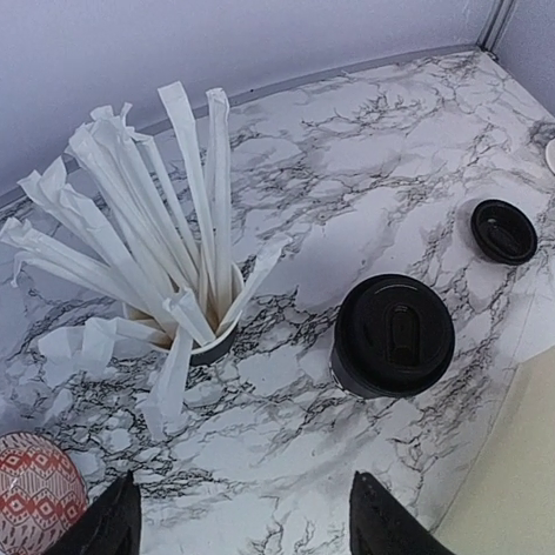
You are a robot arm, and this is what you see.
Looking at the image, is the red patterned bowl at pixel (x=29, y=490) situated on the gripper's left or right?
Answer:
left
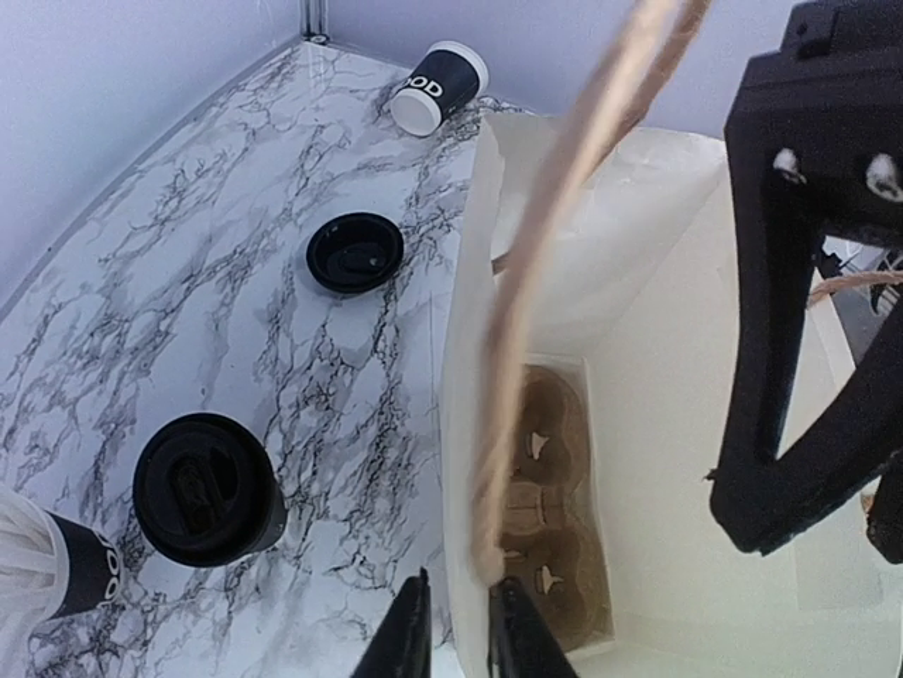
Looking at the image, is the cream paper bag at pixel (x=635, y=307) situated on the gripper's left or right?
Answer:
right
